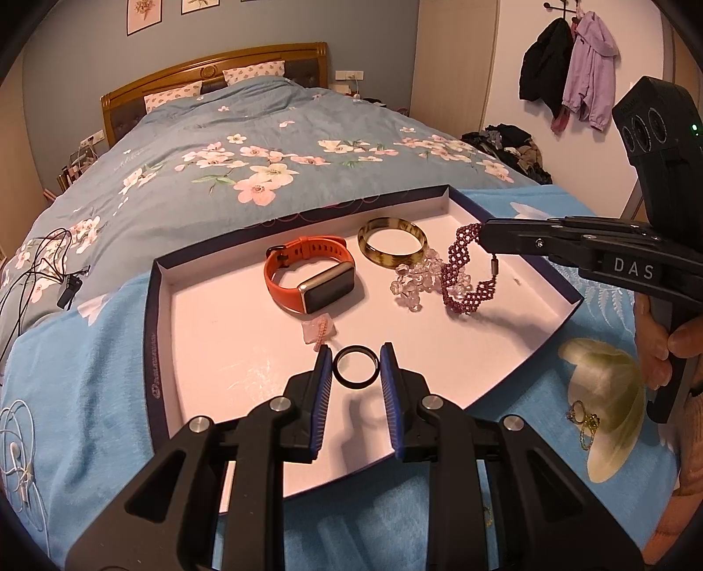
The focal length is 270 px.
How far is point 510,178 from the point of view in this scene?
61.4 cm

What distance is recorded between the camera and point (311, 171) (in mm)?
487

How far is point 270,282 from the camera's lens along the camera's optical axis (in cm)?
17.5

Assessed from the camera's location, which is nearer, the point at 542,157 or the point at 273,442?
the point at 273,442

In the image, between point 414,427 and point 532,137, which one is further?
point 532,137

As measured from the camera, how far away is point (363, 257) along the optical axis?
0.739 feet

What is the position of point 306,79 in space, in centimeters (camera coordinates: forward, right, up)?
(157.9, -35.9, 152.4)

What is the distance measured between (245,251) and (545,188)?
508mm

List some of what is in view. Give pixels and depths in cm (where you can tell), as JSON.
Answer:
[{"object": "clear bead bracelet", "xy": [415, 281]}, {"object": "shallow box lid", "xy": [151, 316], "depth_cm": 14.2}, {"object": "orange smartwatch", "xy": [307, 274]}, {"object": "gold chain", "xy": [584, 424]}, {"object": "brown-green bangle", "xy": [393, 242]}, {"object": "bed", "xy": [219, 145], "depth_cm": 59.3}]

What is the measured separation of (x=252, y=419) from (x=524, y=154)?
5.717ft

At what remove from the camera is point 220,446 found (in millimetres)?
63

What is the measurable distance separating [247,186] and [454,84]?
2.073m

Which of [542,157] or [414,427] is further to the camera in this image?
[542,157]

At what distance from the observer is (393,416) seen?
0.080 metres

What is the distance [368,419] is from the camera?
135mm

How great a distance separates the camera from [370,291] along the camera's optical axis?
0.654 feet

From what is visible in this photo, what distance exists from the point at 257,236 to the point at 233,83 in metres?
1.858

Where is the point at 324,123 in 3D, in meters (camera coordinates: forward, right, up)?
(0.885, -0.116, 0.598)
